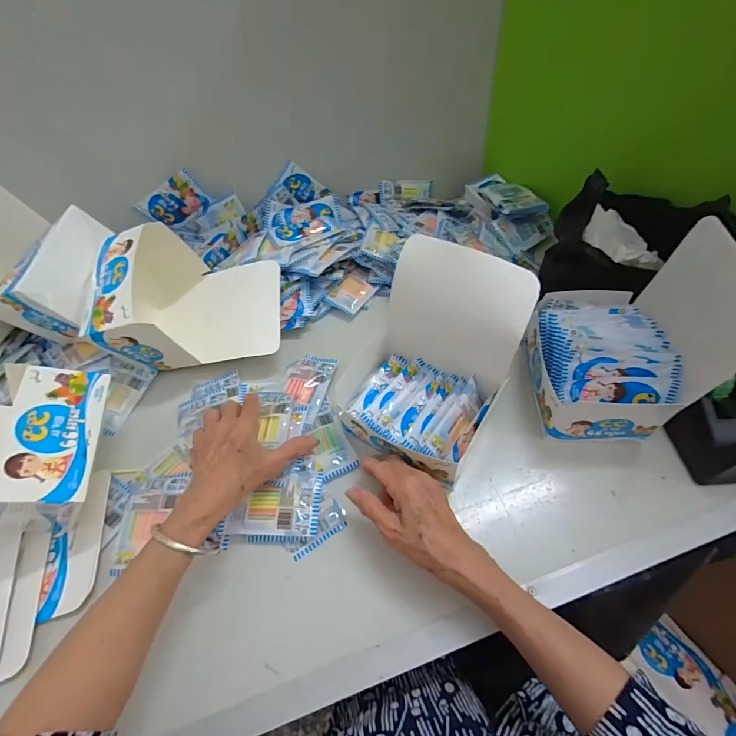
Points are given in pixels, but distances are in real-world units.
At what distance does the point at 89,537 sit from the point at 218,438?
183mm

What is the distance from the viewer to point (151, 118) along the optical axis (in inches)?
23.97

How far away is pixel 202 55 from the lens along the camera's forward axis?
0.620 meters

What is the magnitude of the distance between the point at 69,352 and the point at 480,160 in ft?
2.365

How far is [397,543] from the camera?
0.327 meters

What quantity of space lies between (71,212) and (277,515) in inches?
18.05

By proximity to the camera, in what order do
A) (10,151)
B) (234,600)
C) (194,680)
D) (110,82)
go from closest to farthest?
(194,680)
(234,600)
(10,151)
(110,82)

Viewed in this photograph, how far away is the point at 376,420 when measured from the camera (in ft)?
1.375

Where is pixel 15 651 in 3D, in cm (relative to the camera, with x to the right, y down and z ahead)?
(-32.0, 25.7, 34.6)

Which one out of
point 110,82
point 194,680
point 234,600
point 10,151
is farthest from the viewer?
point 110,82

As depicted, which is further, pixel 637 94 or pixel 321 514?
pixel 637 94

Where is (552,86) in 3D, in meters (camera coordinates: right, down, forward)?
(0.276, -0.421, 0.570)

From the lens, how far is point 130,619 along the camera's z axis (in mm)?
274

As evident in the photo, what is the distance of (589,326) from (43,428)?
549 mm

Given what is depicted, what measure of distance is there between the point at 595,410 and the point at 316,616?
1.105 feet

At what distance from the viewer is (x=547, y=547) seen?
373 mm

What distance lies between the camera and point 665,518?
375 millimetres

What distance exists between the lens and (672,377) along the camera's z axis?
36.5cm

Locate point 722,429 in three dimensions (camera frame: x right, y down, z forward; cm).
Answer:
(33.9, 5.9, 36.5)

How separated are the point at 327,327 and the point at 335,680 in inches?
16.03

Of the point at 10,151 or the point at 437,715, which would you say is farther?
the point at 10,151

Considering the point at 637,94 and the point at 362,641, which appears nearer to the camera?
the point at 362,641

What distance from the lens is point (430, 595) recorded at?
35.0 cm
